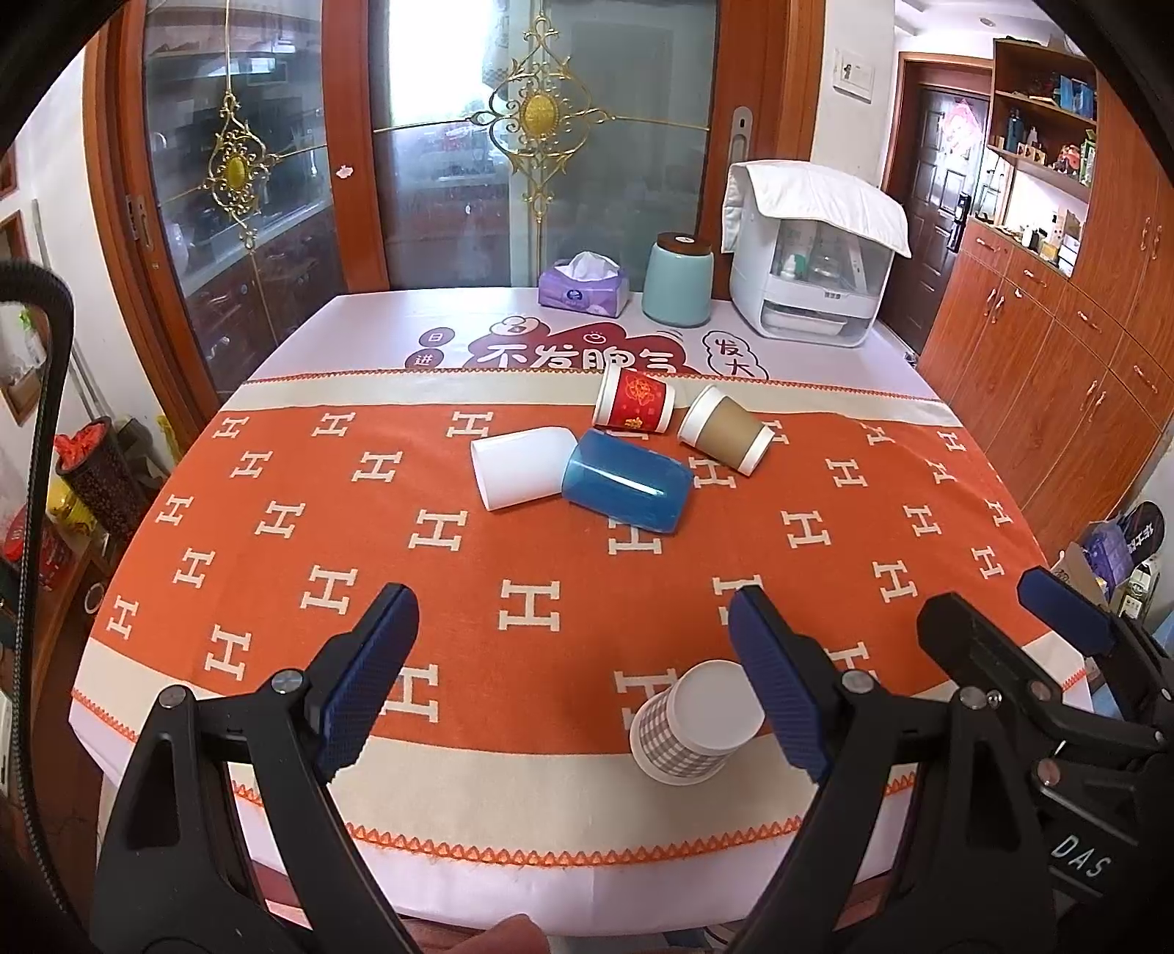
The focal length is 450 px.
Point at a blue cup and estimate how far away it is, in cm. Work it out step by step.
Position in the image: (633, 485)
Edges: (570, 460), (683, 505)
Span in pixels = sqrt((683 - 570)^2 + (505 - 460)^2) = 122 px
Real span ≈ 10.1 cm
Distance from the camera = focal length * real span / span in pixels = 450 * 10.1 / 122 = 37.3 cm
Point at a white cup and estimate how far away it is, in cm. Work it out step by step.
Position in the image: (523, 465)
Edges: (475, 476), (568, 459)
Span in pixels = sqrt((568 - 475)^2 + (476 - 459)^2) = 95 px
Real span ≈ 8.1 cm
Distance from the camera = focal length * real span / span in pixels = 450 * 8.1 / 95 = 38.4 cm
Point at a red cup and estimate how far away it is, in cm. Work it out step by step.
Position in the image: (633, 402)
Edges: (599, 394), (671, 412)
Span in pixels = sqrt((671 - 599)^2 + (412 - 394)^2) = 74 px
Real span ≈ 7.7 cm
Distance from the camera = focal length * real span / span in pixels = 450 * 7.7 / 74 = 46.8 cm
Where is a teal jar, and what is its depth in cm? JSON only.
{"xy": [679, 282], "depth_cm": 64.3}
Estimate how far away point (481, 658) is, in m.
0.303
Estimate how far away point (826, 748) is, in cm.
5.8
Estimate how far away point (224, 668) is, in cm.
26.0
